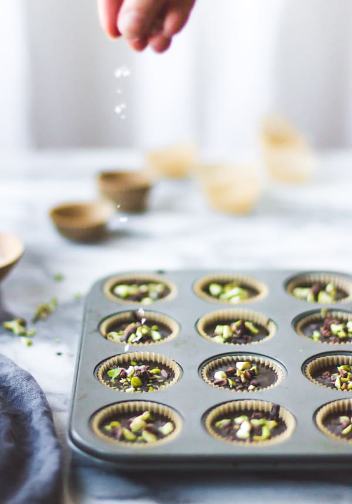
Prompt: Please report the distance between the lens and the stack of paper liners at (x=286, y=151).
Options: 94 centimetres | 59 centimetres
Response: 94 centimetres

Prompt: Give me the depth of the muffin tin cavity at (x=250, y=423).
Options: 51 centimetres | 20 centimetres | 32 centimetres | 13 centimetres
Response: 51 centimetres

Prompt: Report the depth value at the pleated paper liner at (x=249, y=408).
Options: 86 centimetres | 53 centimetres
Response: 53 centimetres

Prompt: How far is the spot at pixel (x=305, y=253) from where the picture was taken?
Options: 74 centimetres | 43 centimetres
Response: 74 centimetres

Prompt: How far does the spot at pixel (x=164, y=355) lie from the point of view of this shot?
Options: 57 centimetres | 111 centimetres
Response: 57 centimetres

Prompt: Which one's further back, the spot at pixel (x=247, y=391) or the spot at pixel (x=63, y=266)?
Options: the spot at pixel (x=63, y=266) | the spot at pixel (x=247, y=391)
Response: the spot at pixel (x=63, y=266)

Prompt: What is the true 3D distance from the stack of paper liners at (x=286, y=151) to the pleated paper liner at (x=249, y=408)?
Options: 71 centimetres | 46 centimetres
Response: 46 centimetres

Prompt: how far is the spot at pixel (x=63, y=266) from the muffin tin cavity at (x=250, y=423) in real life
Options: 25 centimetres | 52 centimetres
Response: 25 centimetres

